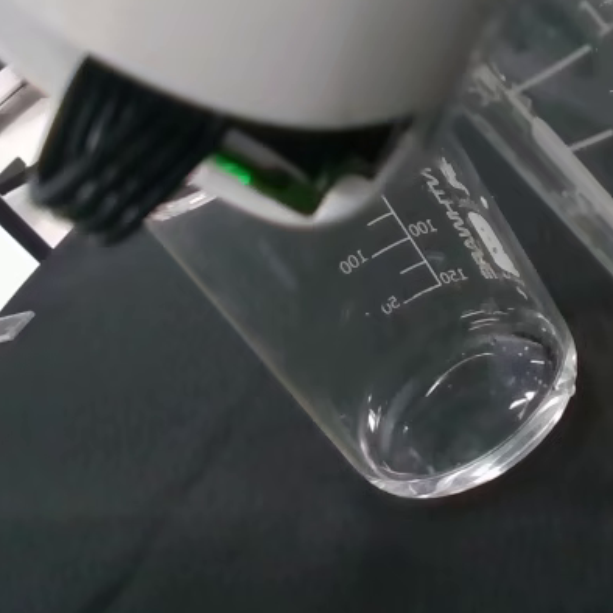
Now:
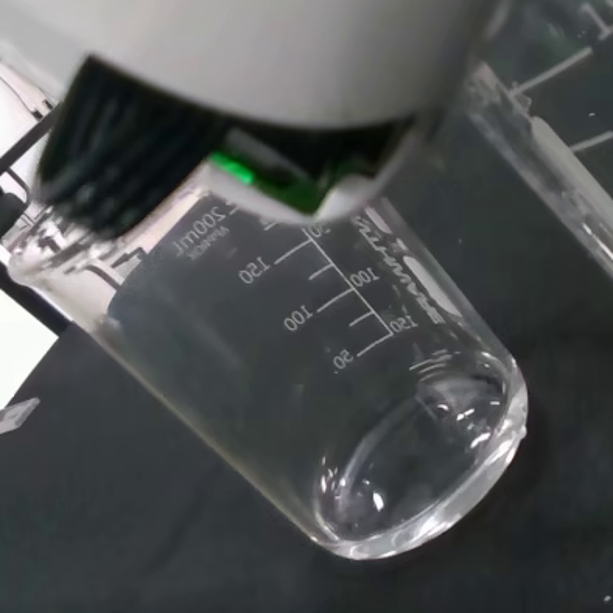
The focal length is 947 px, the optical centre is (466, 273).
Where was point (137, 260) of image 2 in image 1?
hidden
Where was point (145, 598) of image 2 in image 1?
[175, 518]
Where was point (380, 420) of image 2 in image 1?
[423, 367]
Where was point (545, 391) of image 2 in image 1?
[593, 354]
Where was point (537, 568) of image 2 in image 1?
[594, 519]
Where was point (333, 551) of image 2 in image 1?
[379, 487]
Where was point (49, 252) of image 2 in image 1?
hidden
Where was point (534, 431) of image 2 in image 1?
[583, 392]
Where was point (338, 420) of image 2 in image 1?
[383, 364]
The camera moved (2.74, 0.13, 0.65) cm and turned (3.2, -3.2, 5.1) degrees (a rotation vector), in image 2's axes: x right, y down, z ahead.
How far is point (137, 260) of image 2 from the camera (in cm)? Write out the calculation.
Same point in image 1: hidden, so can't triangulate
Depth by eye ≈ 18.5 cm
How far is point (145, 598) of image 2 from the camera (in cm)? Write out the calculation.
Same point in image 1: (175, 518)
Lens distortion: small
Without the rotation = (175, 518) rotated by (-3.2, 3.2, -5.1) degrees = (253, 594)
Disparity in x = 253 − 145 = 108 px
Pixels from centre = 253 − 466 = -213 px
Depth = (focal length × move right − pixels from centre × move ahead) / disparity = (947 × 2.74 − (-213) × 0.65) / 108 = (2594.78 − (-138.45)) / 108 = 2733.23 / 108 = 25.3 cm
